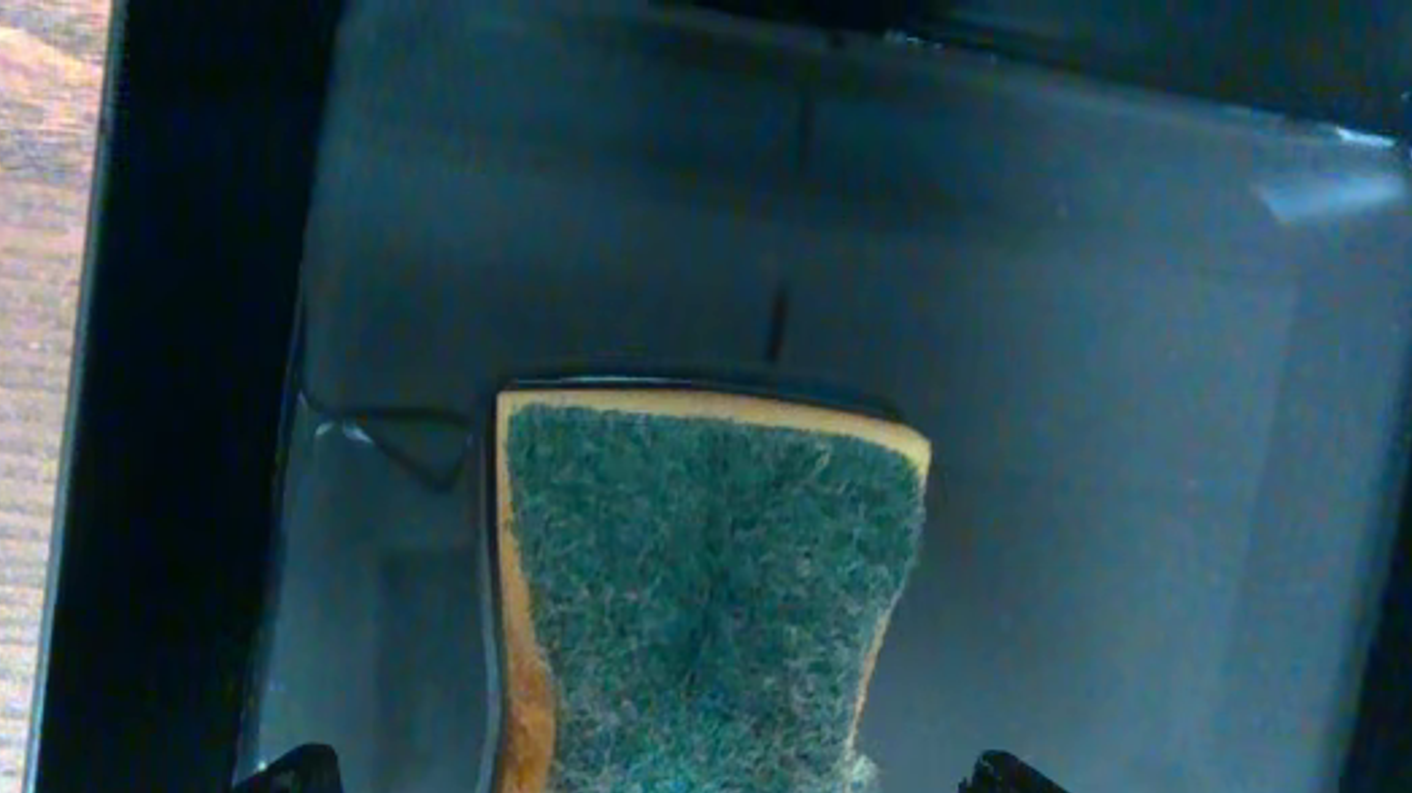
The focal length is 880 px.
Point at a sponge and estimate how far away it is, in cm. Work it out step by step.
Pixel: (711, 513)
Edge pixels: (506, 676), (862, 695)
Size in the image = √((862 - 506)² + (695 - 676)²) = 357 px
Actual size ≈ 4.4 cm
Depth = focal length × actual size / size in the image = 880 × 4.4 / 357 = 10.8 cm
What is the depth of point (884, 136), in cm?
12.9
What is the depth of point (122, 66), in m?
0.084
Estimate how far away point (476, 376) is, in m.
0.128
